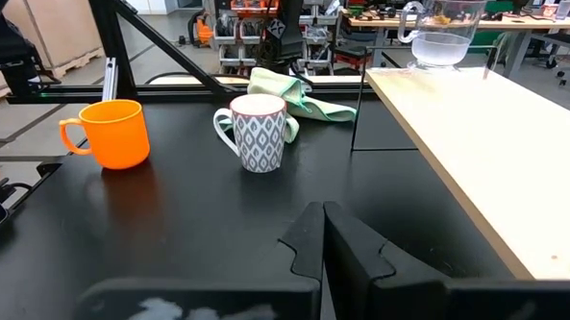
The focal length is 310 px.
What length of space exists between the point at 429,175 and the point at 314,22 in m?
2.074

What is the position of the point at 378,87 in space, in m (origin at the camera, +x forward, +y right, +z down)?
(0.420, 0.126, -0.098)

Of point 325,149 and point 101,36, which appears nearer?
point 325,149

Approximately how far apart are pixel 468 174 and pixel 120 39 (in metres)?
0.726

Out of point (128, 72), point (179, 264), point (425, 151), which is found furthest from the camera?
point (128, 72)

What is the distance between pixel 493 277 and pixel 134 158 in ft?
1.689

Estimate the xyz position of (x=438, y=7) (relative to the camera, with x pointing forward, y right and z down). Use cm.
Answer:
(36.6, 18.3, -18.2)

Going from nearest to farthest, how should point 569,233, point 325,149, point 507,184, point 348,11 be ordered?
point 569,233 < point 507,184 < point 325,149 < point 348,11

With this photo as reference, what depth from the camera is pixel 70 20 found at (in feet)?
12.029

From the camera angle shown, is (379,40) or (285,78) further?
(379,40)

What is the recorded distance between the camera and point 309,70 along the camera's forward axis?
250.8 cm

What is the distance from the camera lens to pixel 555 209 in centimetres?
21.1

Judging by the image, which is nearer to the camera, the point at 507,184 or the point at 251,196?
the point at 507,184

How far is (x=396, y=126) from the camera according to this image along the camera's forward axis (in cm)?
64.4

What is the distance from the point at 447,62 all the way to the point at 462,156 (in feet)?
0.613

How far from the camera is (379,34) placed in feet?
9.496

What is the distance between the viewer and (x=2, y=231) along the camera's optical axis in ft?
1.283

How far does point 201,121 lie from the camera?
2.156 ft

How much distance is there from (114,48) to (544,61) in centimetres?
544.1

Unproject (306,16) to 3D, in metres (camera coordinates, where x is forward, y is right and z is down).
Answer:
(2.248, 0.153, -1.037)

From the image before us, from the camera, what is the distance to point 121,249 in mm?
367

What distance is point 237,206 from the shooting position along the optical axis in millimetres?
433

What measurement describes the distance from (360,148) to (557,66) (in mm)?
5055
